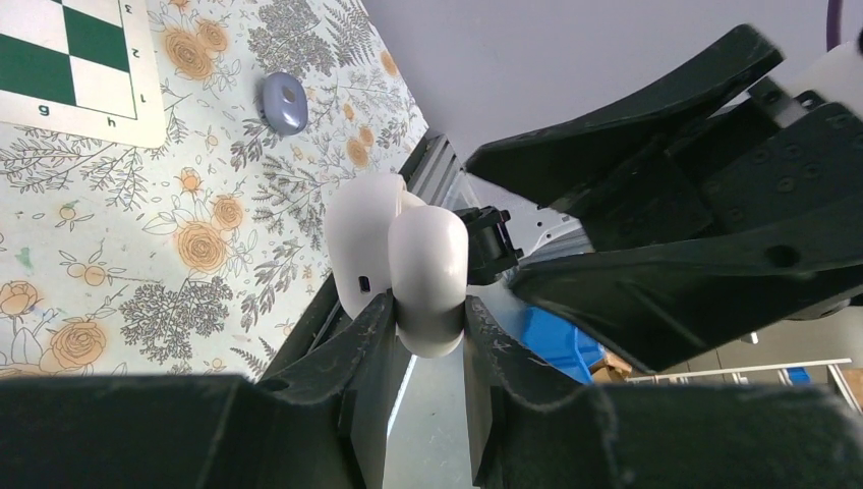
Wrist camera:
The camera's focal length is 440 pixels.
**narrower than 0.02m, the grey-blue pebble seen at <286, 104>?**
no

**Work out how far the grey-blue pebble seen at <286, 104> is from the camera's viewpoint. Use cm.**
42.8

